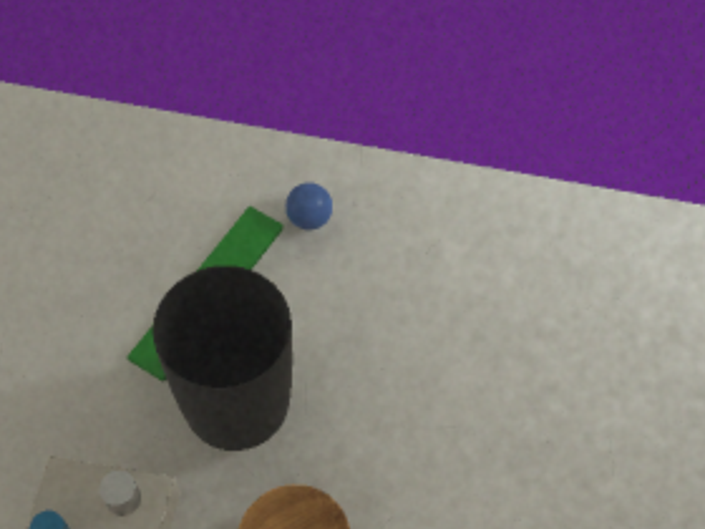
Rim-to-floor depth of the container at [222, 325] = 136 millimeters
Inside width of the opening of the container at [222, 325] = 88 millimeters
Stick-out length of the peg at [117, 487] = 28 millimeters
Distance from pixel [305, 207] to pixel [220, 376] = 153 millimeters
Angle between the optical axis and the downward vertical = 28°
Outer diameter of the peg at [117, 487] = 24 millimeters
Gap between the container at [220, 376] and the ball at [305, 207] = 111 millimeters
